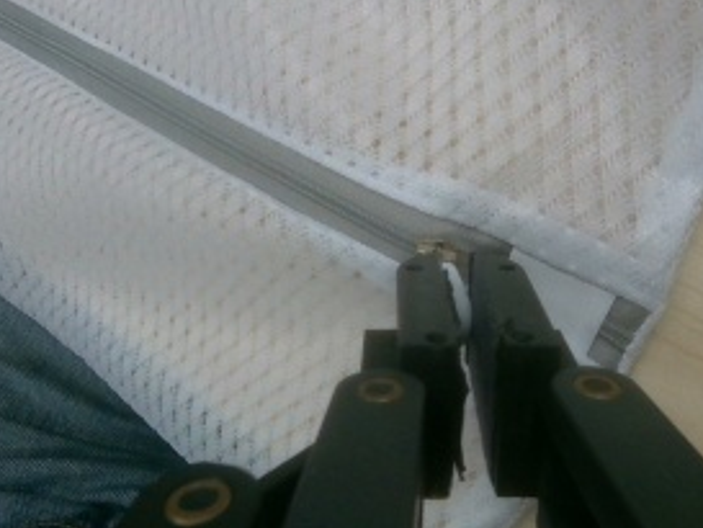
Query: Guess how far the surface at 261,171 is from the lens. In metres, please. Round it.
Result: The surface at 261,171 sits about 0.18 metres away.
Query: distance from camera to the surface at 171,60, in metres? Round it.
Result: That's 0.20 metres.
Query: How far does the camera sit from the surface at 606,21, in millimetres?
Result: Estimated at 134 millimetres.
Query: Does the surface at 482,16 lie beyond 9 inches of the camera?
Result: No
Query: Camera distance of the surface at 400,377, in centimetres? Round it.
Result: Roughly 7 centimetres from the viewpoint.
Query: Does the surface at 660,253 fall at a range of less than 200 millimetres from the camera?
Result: Yes
